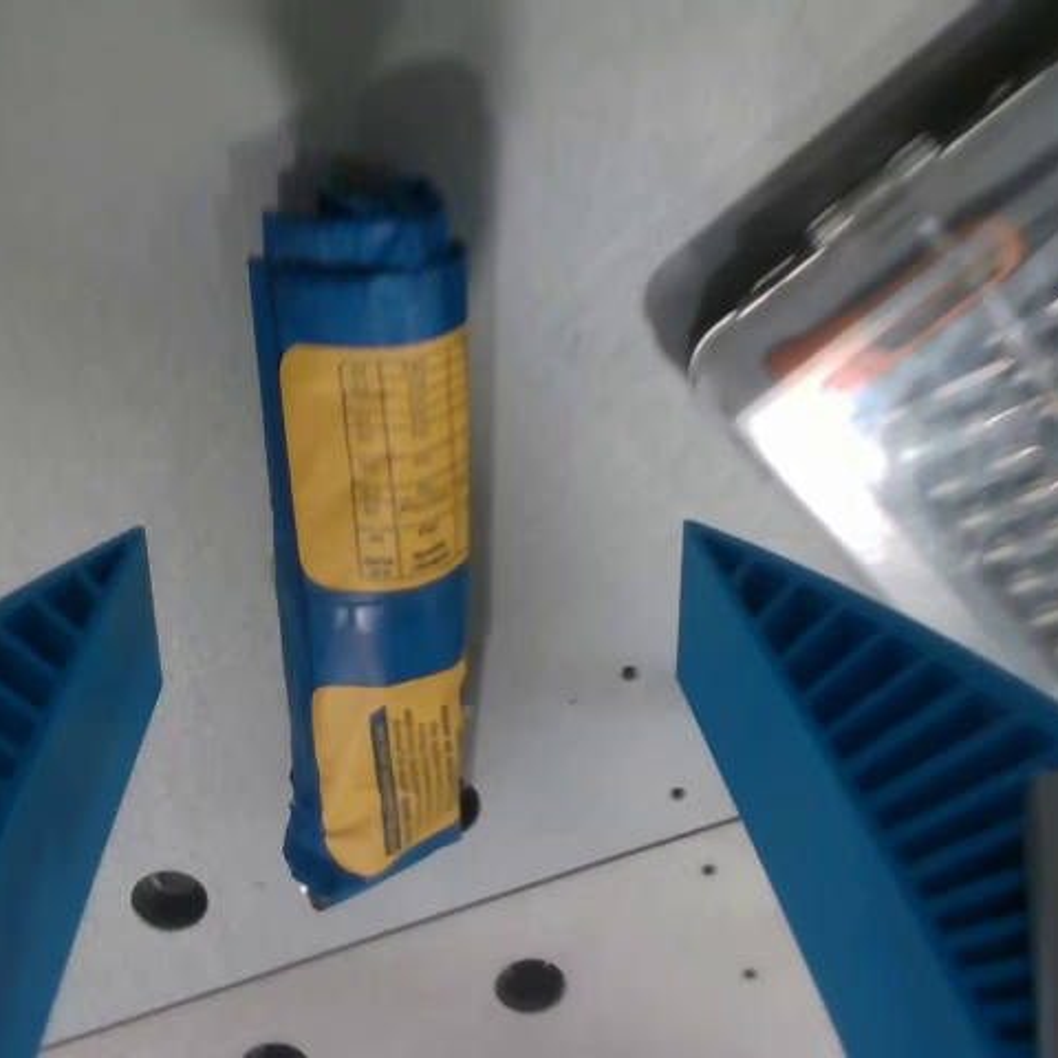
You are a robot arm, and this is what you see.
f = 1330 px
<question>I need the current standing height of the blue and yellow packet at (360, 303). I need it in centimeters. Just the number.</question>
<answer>3.0</answer>
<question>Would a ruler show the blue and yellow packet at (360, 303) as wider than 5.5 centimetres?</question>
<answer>No</answer>
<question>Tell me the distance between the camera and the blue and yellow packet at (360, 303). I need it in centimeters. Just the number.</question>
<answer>22.7</answer>
